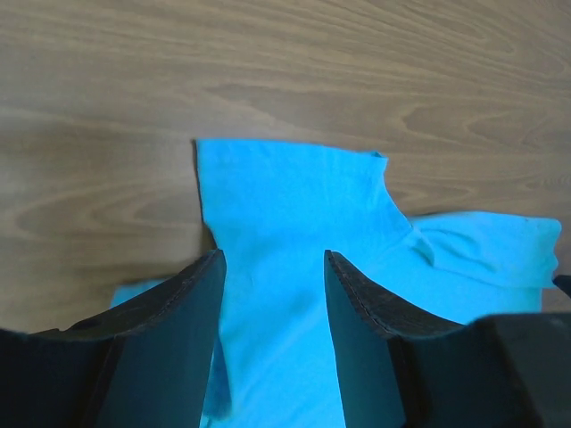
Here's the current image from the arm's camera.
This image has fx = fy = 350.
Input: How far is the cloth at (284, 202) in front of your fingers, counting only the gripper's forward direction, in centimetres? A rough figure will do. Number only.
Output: 9
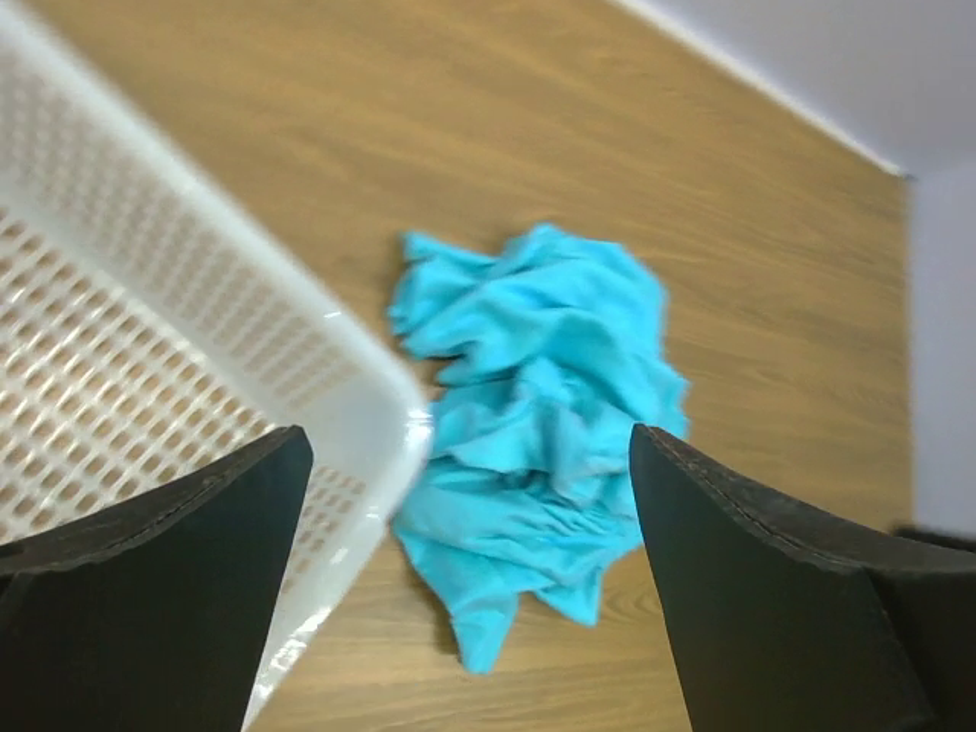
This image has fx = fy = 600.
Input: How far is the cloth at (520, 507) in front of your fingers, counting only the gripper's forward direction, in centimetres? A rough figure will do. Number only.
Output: 9
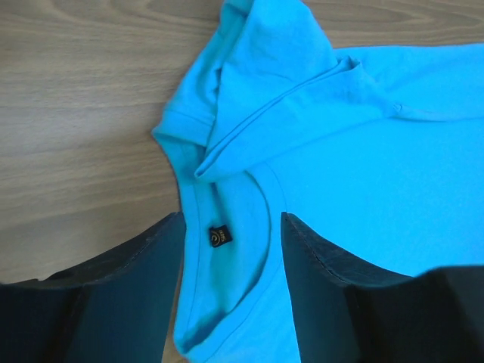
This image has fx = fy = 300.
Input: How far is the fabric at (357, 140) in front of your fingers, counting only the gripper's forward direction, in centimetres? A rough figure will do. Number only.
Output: 13
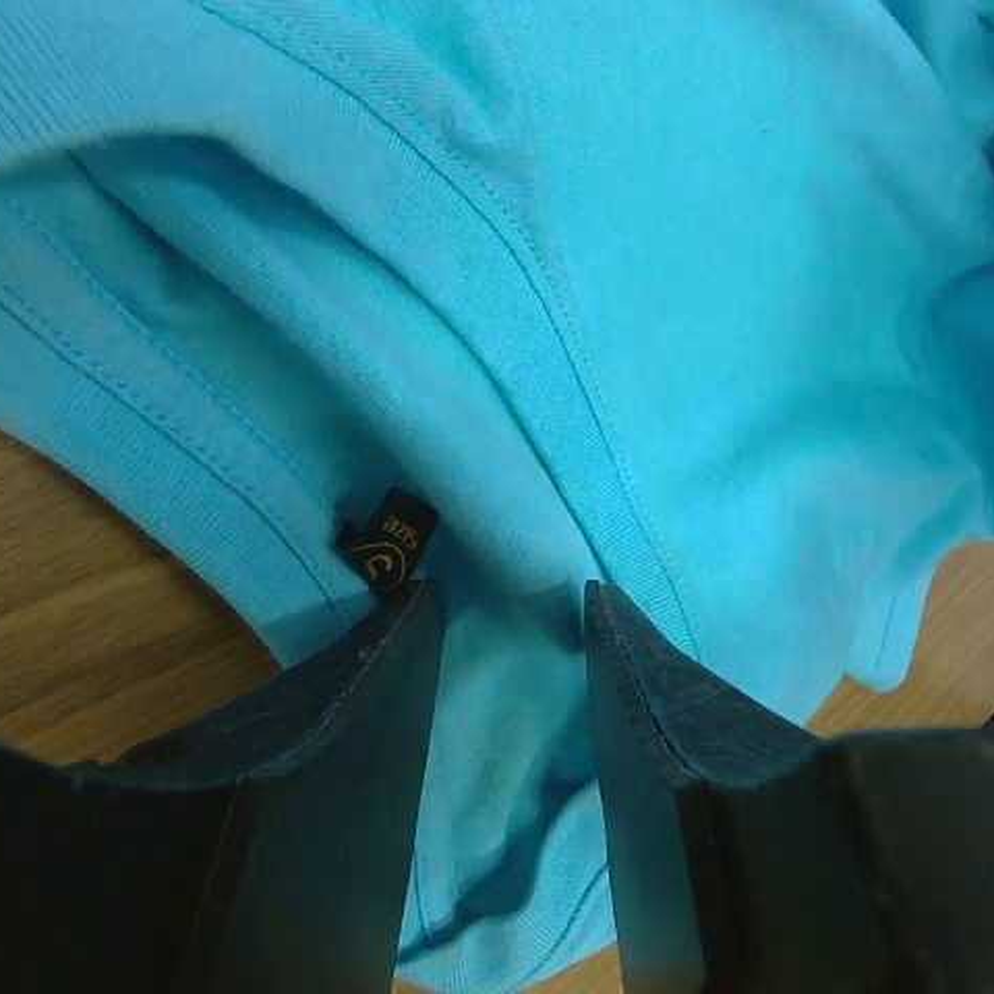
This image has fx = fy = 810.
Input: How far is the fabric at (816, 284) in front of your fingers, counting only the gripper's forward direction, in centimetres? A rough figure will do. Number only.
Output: 8
